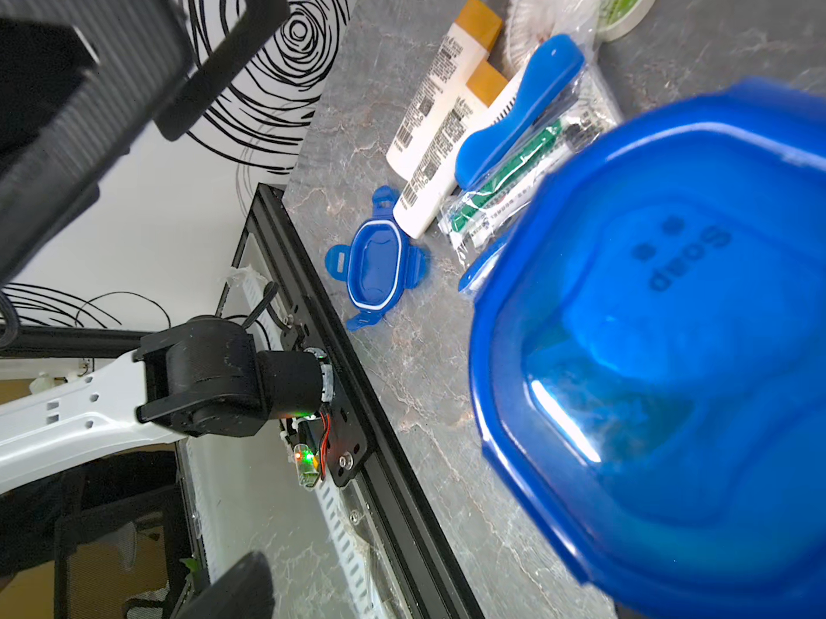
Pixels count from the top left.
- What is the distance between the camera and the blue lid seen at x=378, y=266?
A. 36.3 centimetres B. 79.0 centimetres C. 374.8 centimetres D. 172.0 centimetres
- A
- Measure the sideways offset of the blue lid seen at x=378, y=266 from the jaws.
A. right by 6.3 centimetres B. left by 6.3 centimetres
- B
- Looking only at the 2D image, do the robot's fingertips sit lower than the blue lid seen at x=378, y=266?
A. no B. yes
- B
